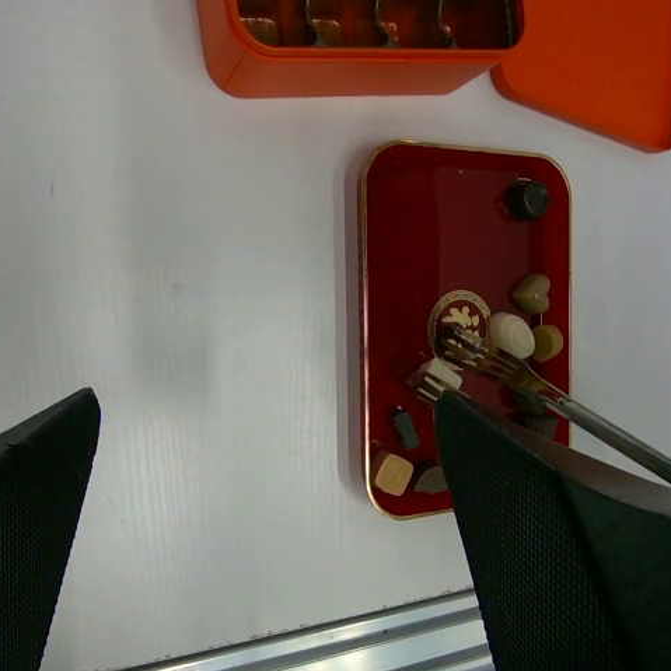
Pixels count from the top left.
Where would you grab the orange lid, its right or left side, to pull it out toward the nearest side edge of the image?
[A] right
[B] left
A

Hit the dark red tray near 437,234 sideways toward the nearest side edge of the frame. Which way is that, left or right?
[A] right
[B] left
A

